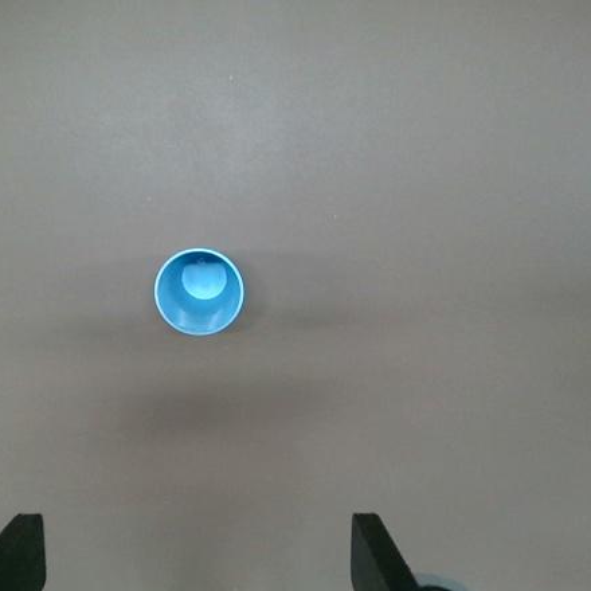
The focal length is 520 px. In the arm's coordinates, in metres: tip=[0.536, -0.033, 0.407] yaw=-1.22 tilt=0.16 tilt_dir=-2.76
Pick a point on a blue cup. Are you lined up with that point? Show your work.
Blue cup: at (199, 282)
Where the gripper would land: (220, 291)
Gap right in the image ≈ -0.022 m
Gap up in the image ≈ 0.009 m
Image right, in the arm's axes = (cos(yaw), sin(yaw)) = (cos(-1.22), sin(-1.22)) = (0.344, -0.939)
Image up, in the arm's axes = (-sin(yaw), cos(yaw)) = (0.939, 0.344)
Move = gap right * image right + gap up * image up = -0.022 * (0.344, -0.939) + 0.009 * (0.939, 0.344) = (0.001, 0.024) m
New position = tip + move = (0.536, -0.033) + (0.001, 0.024) = (0.537, -0.009) m
Length of the move = sqrt(0.001^2 + 0.024^2) = 0.024 m
Lined up (within 0.02 m)? 0.024 >= 0.02, so no
